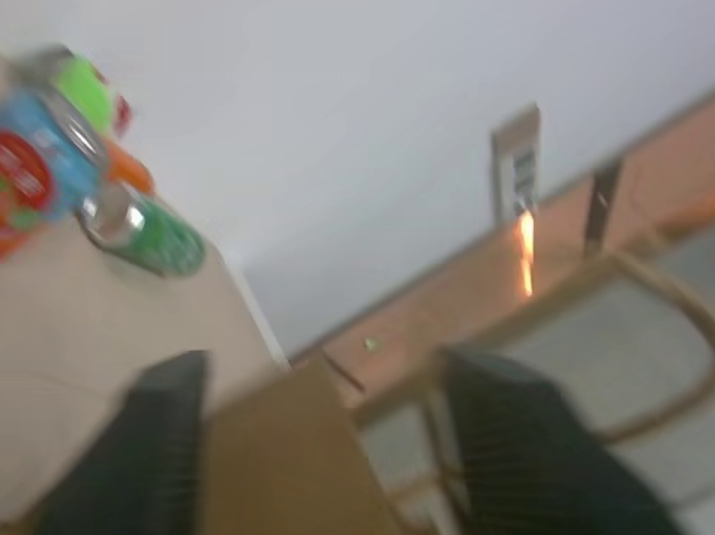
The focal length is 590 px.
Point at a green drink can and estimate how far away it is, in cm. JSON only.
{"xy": [128, 224], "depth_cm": 48.6}
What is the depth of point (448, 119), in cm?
92.5
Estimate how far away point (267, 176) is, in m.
0.85
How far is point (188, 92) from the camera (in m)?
0.67
